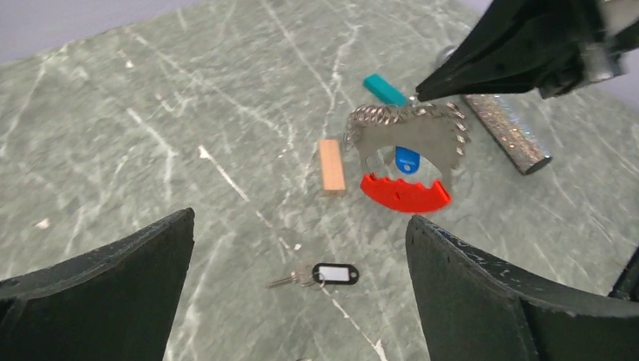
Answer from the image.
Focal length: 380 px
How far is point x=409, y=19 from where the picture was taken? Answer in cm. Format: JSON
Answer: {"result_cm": 68.1}
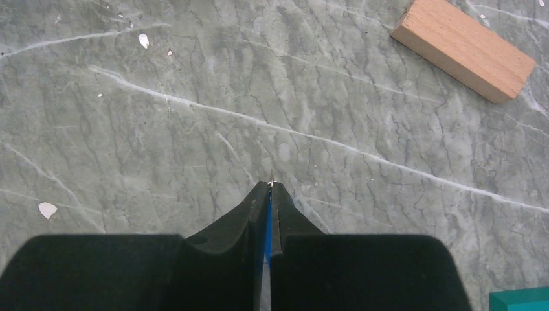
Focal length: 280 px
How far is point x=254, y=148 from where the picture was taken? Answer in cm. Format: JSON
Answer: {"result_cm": 15.8}
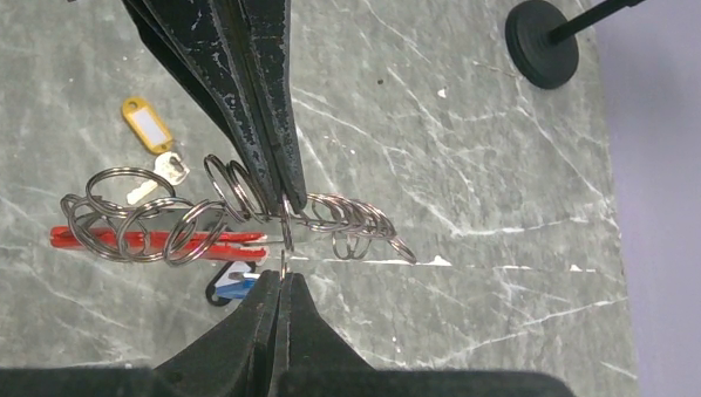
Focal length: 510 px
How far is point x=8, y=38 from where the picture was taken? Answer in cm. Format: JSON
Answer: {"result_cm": 34.4}
